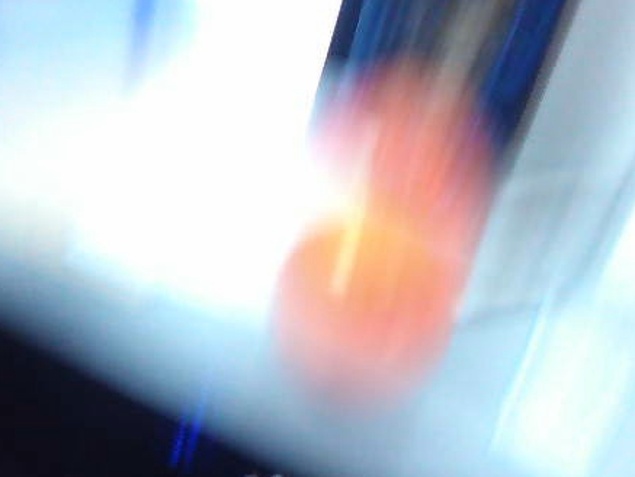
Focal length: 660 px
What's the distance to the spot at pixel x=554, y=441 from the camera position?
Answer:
29.0 centimeters
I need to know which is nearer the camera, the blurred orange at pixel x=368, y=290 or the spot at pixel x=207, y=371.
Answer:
the blurred orange at pixel x=368, y=290
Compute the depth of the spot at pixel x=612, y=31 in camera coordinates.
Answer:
67.7 centimeters
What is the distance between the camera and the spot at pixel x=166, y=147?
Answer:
48.2 centimeters
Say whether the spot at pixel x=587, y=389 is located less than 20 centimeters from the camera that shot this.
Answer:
nope
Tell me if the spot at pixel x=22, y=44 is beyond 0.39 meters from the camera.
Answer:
yep
